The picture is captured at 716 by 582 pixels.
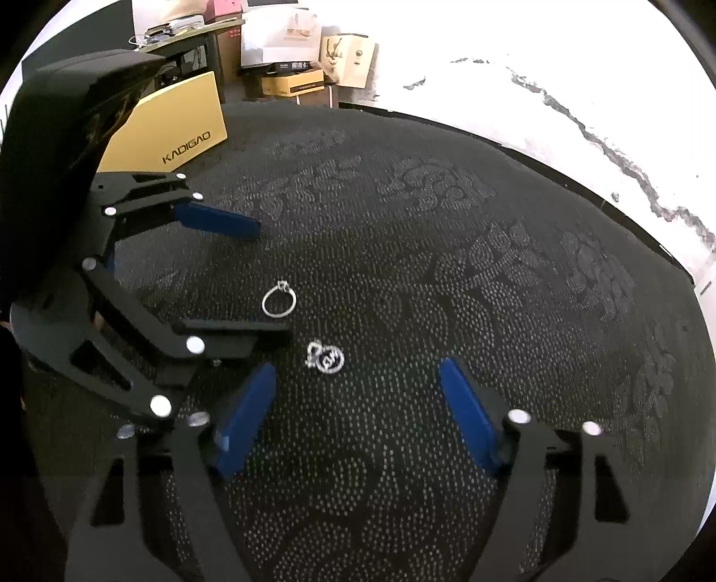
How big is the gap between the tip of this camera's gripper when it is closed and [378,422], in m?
0.03

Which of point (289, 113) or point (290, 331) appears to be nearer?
point (290, 331)

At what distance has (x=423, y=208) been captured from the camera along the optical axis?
0.22m

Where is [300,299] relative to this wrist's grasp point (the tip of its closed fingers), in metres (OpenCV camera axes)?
(-0.037, -0.033, 0.032)

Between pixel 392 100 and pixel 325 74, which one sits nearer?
pixel 325 74

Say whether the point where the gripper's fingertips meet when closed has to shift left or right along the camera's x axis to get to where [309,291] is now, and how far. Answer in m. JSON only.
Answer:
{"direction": "left", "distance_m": 0.032}

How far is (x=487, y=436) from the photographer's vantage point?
67 millimetres

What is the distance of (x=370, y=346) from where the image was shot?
0.14 metres

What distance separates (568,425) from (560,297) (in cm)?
9.4

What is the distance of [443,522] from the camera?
8.7 cm

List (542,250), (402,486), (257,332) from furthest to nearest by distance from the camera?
(542,250)
(257,332)
(402,486)

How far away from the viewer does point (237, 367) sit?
13.1 centimetres

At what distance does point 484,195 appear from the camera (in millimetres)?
233

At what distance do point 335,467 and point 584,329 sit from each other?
0.18 m

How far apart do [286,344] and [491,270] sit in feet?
0.47

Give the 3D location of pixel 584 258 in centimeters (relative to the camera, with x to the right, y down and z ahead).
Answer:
(20.5, -3.2, 18.6)

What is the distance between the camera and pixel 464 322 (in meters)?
0.15

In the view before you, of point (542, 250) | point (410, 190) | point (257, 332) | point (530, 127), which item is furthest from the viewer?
point (530, 127)

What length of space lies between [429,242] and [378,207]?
55 millimetres

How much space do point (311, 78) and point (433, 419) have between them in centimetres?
150.6

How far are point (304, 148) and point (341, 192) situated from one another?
11.8 cm

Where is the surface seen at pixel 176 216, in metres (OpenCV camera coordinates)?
(-0.114, -0.048, 0.137)

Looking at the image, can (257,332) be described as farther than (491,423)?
Yes

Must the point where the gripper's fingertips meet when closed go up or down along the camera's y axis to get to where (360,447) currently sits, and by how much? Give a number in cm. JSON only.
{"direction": "down", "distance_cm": 3.4}

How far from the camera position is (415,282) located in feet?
0.56

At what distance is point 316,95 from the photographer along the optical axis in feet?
3.83

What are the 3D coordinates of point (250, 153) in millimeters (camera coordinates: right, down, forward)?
(-140, -179, 297)
